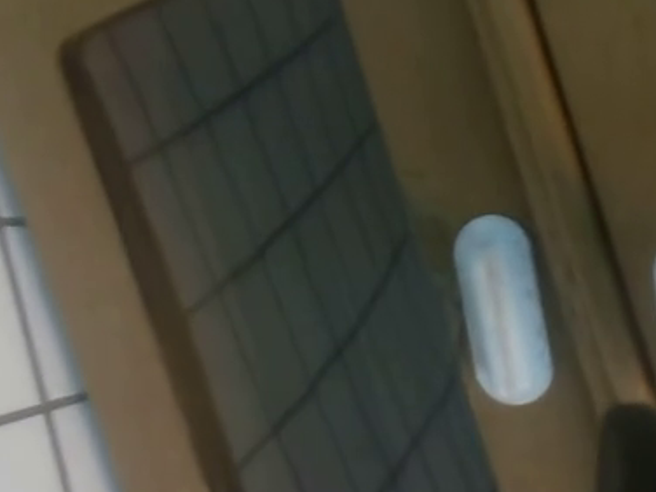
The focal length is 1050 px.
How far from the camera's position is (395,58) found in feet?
0.71

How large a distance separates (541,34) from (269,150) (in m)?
0.07

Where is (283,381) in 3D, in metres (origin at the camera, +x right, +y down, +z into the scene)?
(-0.011, 0.032, 0.249)

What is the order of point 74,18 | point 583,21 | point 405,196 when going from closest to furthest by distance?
point 583,21 → point 405,196 → point 74,18

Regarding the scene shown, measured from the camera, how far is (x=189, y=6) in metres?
0.24

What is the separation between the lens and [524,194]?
8.14 inches

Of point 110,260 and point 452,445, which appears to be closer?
point 452,445

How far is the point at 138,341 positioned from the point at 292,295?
1.70 inches

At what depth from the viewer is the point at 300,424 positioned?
248 millimetres

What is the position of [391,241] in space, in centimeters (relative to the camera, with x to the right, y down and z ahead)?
(1.4, -0.1, 22.8)

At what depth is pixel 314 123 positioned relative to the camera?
0.23m

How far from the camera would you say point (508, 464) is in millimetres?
217

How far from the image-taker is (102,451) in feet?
0.92

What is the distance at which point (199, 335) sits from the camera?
0.26 metres

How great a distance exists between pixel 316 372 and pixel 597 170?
0.08 meters

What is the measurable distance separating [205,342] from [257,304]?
18 mm

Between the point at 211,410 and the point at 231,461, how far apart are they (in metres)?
0.01

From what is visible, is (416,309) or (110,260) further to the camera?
(110,260)

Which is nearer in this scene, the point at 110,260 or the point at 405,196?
the point at 405,196

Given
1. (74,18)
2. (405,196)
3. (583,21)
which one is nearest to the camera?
(583,21)

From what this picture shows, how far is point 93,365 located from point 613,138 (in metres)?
0.14

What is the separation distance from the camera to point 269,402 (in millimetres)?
252

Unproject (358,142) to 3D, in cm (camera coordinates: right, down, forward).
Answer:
(0.7, -2.2, 22.8)
